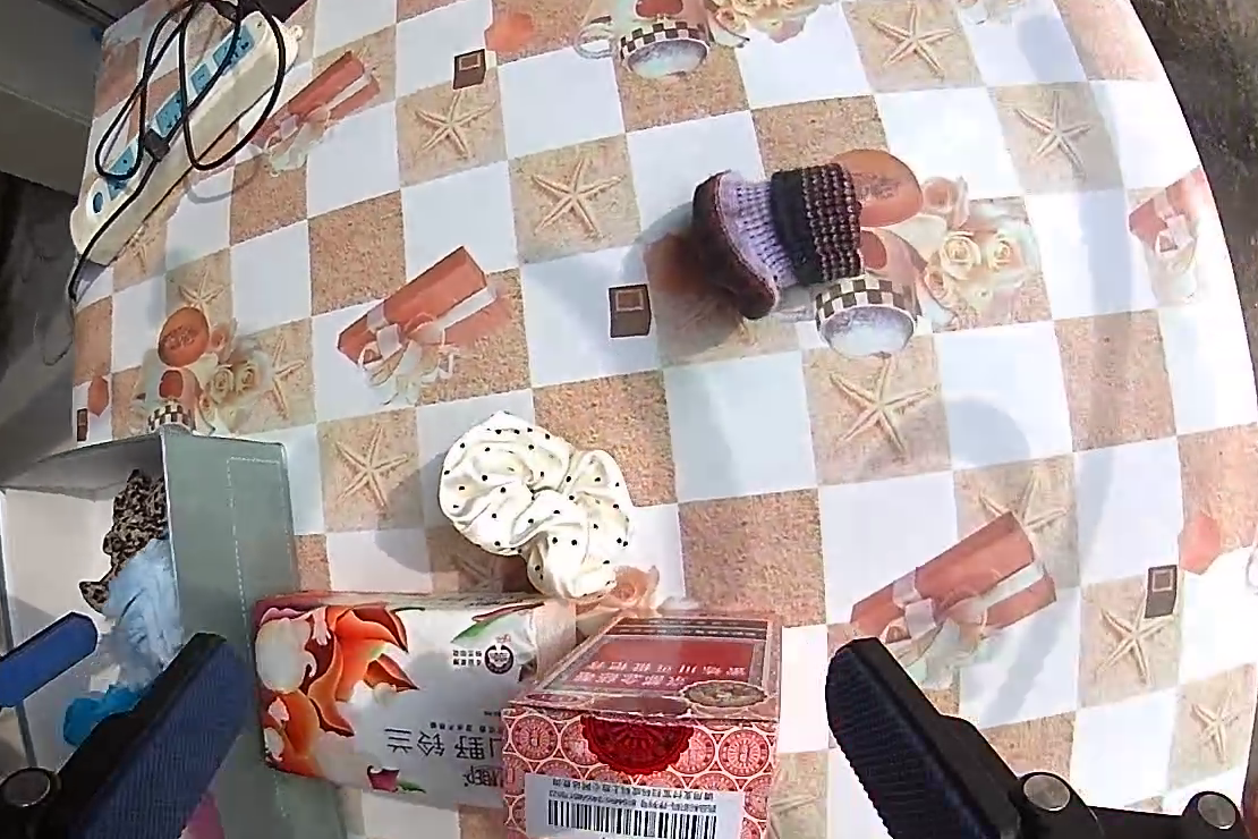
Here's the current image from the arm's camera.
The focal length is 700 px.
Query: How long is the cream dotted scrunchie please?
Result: Approximately 9.1 cm.
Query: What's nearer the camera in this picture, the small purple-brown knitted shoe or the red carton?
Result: The closer one is the red carton.
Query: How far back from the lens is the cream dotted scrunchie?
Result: Depth: 28.6 cm.
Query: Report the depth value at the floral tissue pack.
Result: Maybe 29.2 cm.
